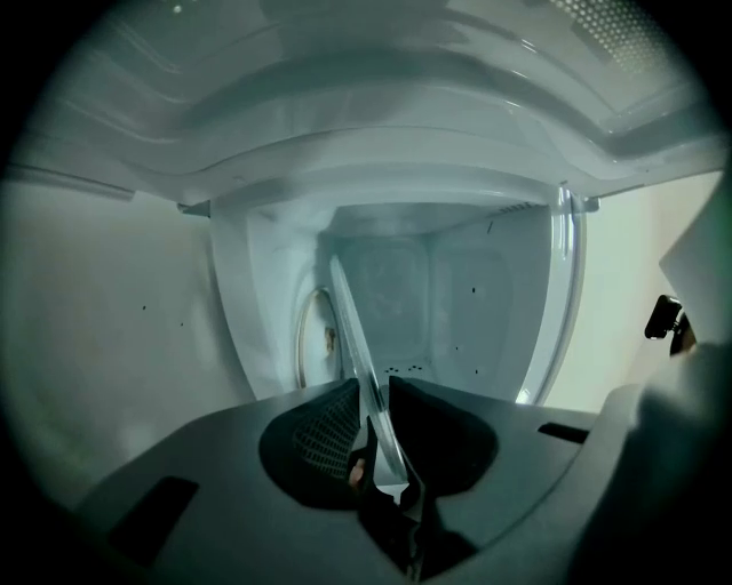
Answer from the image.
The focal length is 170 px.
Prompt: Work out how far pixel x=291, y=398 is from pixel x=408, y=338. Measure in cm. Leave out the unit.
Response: 26.7

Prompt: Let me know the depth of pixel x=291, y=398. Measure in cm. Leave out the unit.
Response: 6.9

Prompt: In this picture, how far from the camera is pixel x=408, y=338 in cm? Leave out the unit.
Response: 31.0

